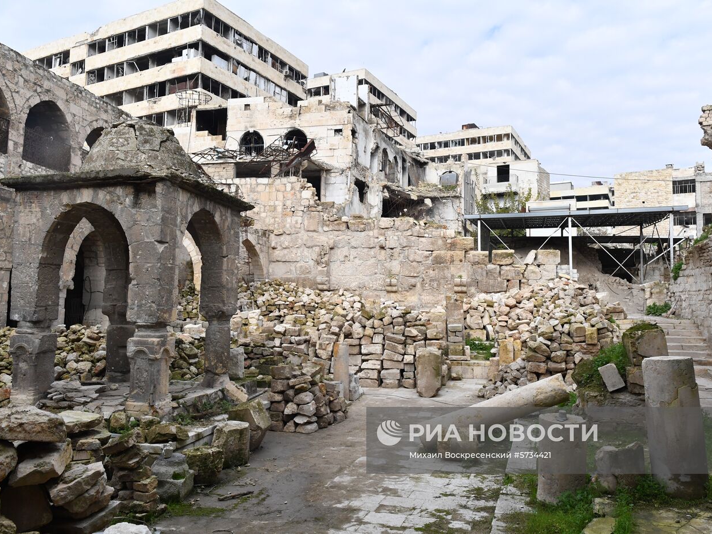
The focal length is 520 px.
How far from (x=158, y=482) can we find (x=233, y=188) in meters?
16.2

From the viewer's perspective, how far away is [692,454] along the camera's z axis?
4729 mm

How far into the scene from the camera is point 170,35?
35.3 meters

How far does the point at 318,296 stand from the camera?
1736 centimetres

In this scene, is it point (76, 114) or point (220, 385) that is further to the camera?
point (76, 114)

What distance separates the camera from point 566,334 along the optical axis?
10.9 metres

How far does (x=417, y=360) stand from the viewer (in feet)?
38.1

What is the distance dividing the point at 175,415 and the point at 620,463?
5.31 meters

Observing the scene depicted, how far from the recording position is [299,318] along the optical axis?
15.4 meters

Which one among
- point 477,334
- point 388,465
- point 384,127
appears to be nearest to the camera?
point 388,465

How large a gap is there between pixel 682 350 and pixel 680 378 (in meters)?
10.5

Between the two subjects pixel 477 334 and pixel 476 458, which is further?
pixel 477 334

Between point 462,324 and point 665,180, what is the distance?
1065 inches

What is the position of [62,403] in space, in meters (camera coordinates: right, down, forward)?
(-3.92, 1.82, 7.04)

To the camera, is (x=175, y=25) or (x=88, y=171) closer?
(x=88, y=171)

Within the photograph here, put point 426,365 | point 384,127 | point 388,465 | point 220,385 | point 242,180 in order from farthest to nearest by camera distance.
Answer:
point 384,127
point 242,180
point 426,365
point 220,385
point 388,465

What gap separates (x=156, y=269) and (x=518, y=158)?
172 ft

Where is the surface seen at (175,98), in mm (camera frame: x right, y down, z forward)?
(-11294, -10568, 32919)

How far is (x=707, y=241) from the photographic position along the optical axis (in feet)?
44.3

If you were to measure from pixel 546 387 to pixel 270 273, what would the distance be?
1312 centimetres

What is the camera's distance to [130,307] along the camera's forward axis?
6813mm

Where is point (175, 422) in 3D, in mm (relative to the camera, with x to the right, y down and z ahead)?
(-2331, 2011, 6794)

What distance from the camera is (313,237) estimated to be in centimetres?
1888
